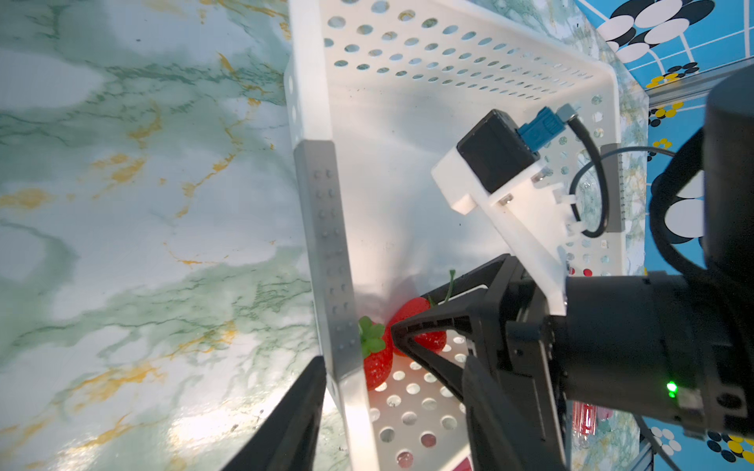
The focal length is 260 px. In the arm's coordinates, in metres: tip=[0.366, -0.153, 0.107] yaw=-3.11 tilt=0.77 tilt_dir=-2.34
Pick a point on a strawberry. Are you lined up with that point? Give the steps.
Strawberry: at (375, 336)
Going straight down, the gripper lands at: (366, 354)
Error right in the image ≈ 0.037 m
Error up in the image ≈ -0.016 m (as if seen from straight overhead; perspective puts the point's pixel above the landing spot)
Image right, in the arm's axes = (cos(yaw), sin(yaw)) = (cos(-3.11), sin(-3.11)) = (-1.000, -0.032)
Image up, in the arm's axes = (-sin(yaw), cos(yaw)) = (0.032, -1.000)
Move = error right × image right + error up × image up = 0.037 × (-1.000, -0.032) + (-0.016) × (0.032, -1.000) = (-0.038, 0.015) m
New position = tip + move = (0.366, -0.153) + (-0.038, 0.015) = (0.328, -0.138) m
Length of the move = √((-0.038)² + 0.015²) = 0.041 m
Lined up (within 0.02 m)? 0.041 ≥ 0.02, so no
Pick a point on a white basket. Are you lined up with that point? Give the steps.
White basket: at (394, 108)
Going straight down, the gripper lands at: (366, 354)
Error right in the image ≈ 0.063 m
Error up in the image ≈ 0.137 m
Image right, in the arm's axes = (cos(yaw), sin(yaw)) = (cos(-3.11), sin(-3.11)) = (-1.000, -0.032)
Image up, in the arm's axes = (-sin(yaw), cos(yaw)) = (0.032, -1.000)
Move = error right × image right + error up × image up = 0.063 × (-1.000, -0.032) + 0.137 × (0.032, -1.000) = (-0.059, -0.139) m
New position = tip + move = (0.366, -0.153) + (-0.059, -0.139) = (0.307, -0.292) m
Length of the move = √((-0.059)² + (-0.139)²) = 0.151 m
Lined up (within 0.02 m)? 0.151 ≥ 0.02, so no
